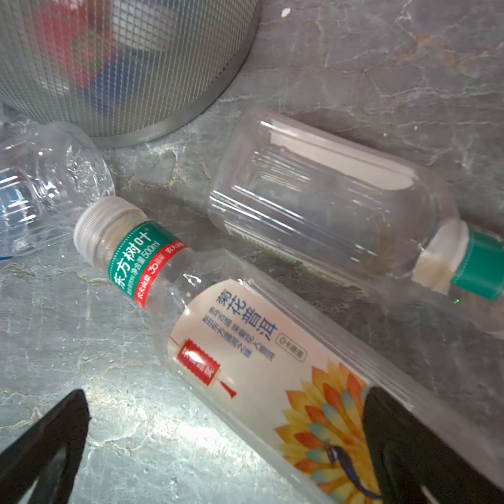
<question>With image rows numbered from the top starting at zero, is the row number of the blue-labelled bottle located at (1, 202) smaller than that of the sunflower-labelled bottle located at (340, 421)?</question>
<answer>yes</answer>
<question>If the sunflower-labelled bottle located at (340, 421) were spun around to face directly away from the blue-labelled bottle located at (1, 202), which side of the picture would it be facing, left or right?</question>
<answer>right</answer>
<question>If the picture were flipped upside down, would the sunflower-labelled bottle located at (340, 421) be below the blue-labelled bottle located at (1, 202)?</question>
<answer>no</answer>
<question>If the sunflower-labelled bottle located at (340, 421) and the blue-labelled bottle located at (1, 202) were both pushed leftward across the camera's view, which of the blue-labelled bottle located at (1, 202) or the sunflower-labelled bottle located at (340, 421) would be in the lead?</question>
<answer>the blue-labelled bottle</answer>
